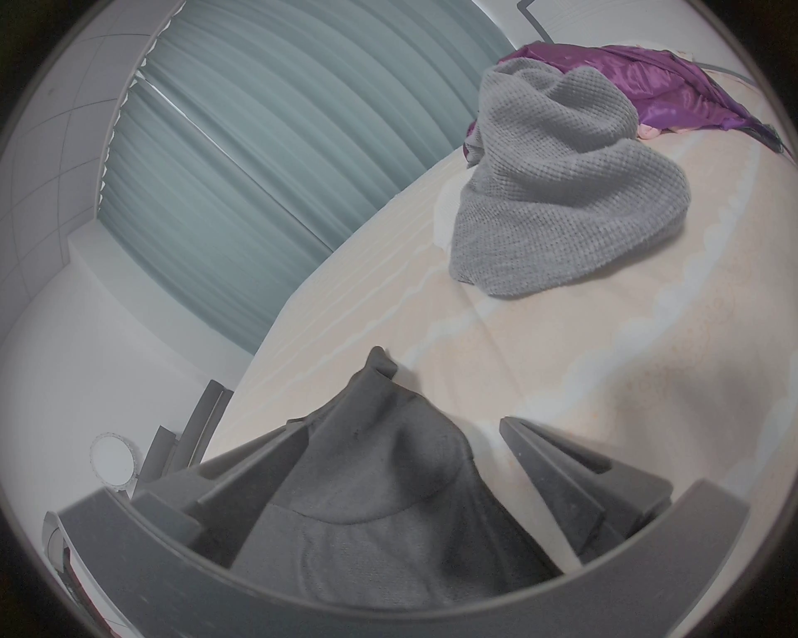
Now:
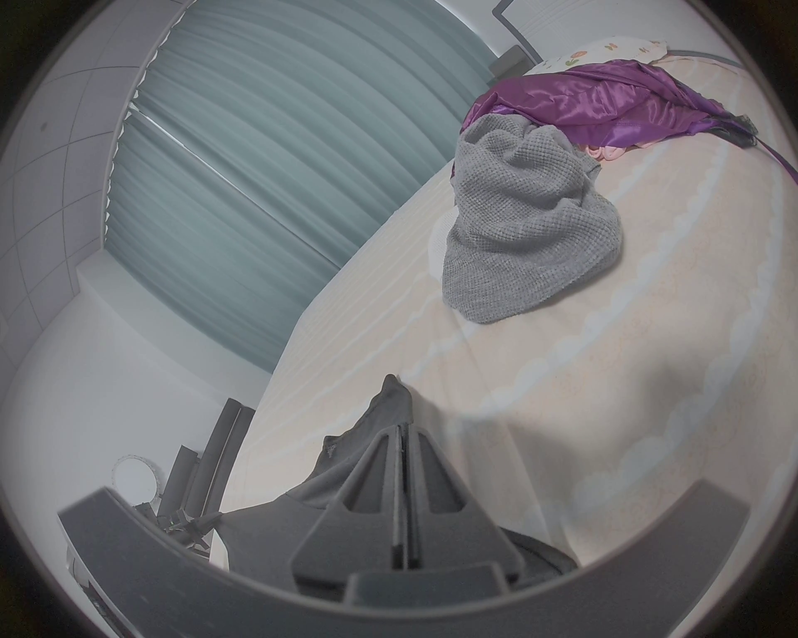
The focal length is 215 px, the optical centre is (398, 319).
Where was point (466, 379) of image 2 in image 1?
[483, 375]
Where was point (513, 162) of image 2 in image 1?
[554, 96]
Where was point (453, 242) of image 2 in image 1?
[470, 194]
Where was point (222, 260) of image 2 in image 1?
[213, 236]
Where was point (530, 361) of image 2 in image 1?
[585, 351]
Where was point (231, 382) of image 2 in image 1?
[216, 364]
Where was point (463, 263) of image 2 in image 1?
[482, 220]
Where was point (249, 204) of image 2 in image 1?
[245, 179]
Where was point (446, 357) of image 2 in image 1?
[453, 343]
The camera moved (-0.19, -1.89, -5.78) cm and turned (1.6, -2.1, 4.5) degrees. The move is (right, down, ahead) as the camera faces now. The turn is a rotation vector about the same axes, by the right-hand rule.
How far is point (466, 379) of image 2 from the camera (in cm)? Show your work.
Same point in image 1: (483, 375)
Lens distortion: small
Corrected for the turn = (483, 375) rotated by (-1.6, 2.1, -4.5) degrees = (497, 375)
Disparity in x = 497 − 466 = 31 px
Pixels from centre = 497 − 398 = 99 px
Depth = (focal length × move right − pixels from centre × move ahead) / disparity = (215 × (-0.19) − 99 × (-5.78)) / 31 = (-40.85 − (-572.22)) / 31 = 531.37 / 31 = 17.1 cm
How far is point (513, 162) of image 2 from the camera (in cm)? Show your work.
Same point in image 1: (554, 96)
Lens distortion: too large to triangulate
Depth ≈ 13.5 cm
